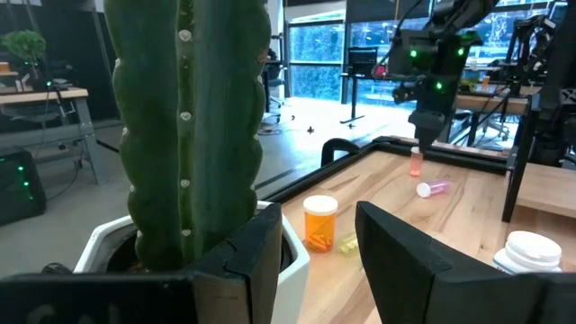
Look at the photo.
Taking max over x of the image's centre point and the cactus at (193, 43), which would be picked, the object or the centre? The centre.
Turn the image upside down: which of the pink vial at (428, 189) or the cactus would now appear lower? The cactus.
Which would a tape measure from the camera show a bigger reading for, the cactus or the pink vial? The pink vial.
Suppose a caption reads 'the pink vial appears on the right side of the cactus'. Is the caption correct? Yes.
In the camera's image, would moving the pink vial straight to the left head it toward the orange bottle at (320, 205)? Yes.
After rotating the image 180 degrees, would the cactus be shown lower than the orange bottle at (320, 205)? Yes.
